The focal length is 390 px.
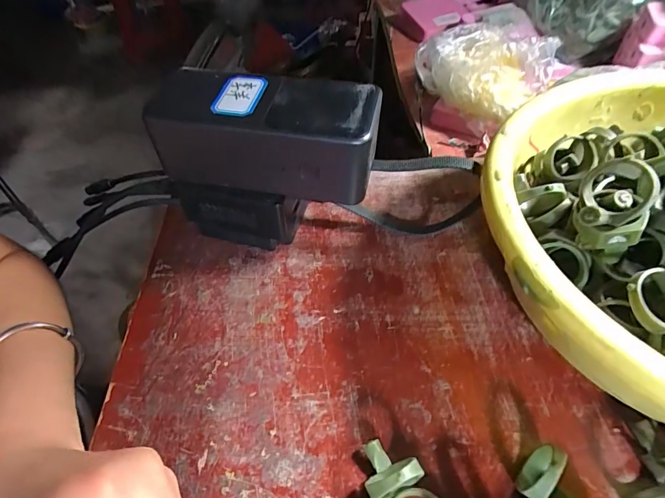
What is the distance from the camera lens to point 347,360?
0.229m

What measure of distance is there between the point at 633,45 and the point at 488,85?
0.156m

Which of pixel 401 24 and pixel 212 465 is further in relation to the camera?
pixel 401 24

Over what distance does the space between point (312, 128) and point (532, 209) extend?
12.8 cm

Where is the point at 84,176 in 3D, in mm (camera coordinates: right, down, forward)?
(-1135, -331, 1688)

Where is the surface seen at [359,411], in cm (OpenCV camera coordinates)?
(1.3, 8.6, 21.1)

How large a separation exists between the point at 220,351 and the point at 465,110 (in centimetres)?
29.5

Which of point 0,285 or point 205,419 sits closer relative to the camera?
point 205,419

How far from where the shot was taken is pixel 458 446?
0.665ft

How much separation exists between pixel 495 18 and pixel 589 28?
0.295 ft

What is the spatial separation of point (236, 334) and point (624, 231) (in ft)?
0.653

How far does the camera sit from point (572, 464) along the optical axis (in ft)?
0.655

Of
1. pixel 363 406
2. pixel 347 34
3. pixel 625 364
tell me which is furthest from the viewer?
pixel 347 34

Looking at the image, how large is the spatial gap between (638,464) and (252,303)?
0.211 meters

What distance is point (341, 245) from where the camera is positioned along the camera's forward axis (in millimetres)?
279

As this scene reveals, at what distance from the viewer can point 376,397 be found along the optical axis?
21.5cm

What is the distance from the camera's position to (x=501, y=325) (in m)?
0.244

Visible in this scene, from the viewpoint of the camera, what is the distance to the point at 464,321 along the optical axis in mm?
244

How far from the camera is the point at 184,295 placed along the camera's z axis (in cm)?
25.2

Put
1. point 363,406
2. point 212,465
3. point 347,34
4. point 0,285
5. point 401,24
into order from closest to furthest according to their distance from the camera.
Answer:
point 212,465 < point 363,406 < point 0,285 < point 401,24 < point 347,34

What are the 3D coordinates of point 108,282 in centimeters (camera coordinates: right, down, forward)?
(-67.5, 10.1, 111.5)

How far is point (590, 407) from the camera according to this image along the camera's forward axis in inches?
8.55
